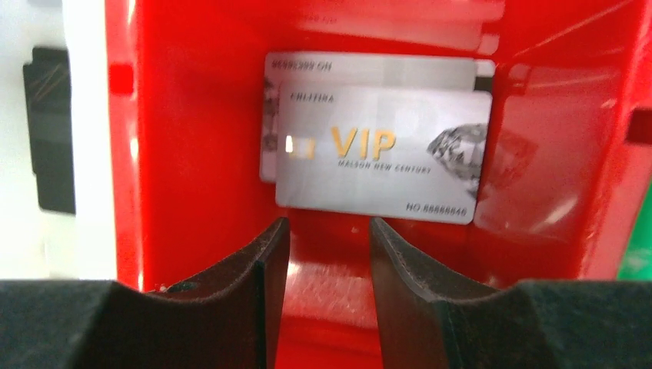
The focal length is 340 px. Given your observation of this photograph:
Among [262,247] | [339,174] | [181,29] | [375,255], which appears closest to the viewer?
[181,29]

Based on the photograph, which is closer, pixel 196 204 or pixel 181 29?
pixel 181 29

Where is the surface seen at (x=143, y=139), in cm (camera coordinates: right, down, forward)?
(-4.6, -1.2, 8.2)

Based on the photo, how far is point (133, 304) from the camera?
0.038 metres

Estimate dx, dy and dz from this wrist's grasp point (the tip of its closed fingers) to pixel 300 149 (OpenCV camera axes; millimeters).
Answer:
(-13, -33, 0)

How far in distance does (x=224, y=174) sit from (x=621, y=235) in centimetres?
11.3

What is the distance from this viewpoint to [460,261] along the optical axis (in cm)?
15.2

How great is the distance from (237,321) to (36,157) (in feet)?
0.534

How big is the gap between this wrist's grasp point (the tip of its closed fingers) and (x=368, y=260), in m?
0.028

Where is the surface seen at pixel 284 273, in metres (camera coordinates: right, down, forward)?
(-0.019, 0.033, 0.131)

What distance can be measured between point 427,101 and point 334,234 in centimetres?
7.2

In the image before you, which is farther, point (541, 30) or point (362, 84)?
point (362, 84)

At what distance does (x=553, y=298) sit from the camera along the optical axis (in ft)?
0.107

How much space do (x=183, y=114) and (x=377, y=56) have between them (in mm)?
81

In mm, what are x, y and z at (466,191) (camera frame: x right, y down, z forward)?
(57, 1, 141)

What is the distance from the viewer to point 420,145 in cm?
14.0

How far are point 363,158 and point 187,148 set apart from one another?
0.073 meters

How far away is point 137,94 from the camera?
0.256ft

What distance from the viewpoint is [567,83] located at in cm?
8.4

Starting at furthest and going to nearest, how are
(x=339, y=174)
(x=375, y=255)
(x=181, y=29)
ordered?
(x=339, y=174) → (x=375, y=255) → (x=181, y=29)

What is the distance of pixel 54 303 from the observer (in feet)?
0.106

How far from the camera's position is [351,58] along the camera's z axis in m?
0.138

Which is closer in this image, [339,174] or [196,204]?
[196,204]

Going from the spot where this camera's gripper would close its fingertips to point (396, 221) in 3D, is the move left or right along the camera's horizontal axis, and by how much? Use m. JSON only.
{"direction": "right", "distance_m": 0.031}

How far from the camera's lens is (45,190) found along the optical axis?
0.165 metres

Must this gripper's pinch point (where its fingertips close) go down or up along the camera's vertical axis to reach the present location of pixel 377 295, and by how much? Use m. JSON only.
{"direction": "down", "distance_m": 0.023}

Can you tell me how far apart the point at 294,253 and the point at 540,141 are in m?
0.113
